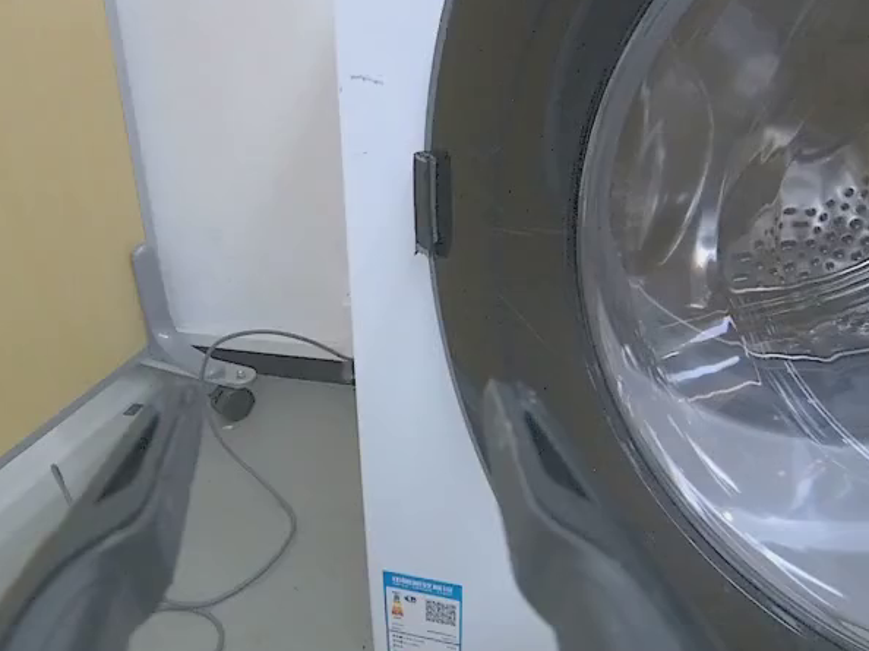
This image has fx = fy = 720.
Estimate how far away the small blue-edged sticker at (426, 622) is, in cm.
63.4
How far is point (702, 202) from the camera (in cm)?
43.0
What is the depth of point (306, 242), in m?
1.077
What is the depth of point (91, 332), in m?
1.051
